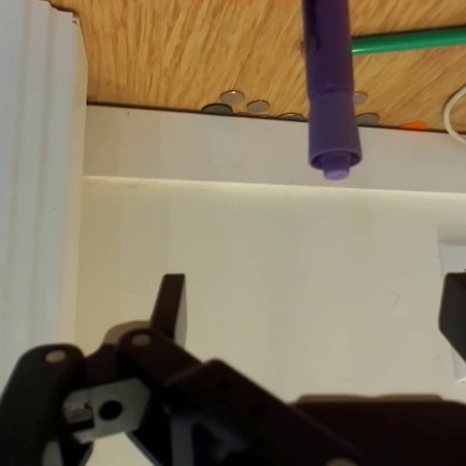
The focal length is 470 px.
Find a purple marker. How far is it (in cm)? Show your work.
Location: (327, 41)
Opposite edges: (307, 90), (353, 88)
Apparent size = sqrt((353 - 307)^2 + (90 - 88)^2) = 46 px
Real size: about 1.6 cm
Distance from the camera = focal length * real size / apparent size = 470 * 1.6 / 46 = 16.3 cm
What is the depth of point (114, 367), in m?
0.11
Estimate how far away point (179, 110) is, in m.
0.36
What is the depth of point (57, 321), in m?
0.22
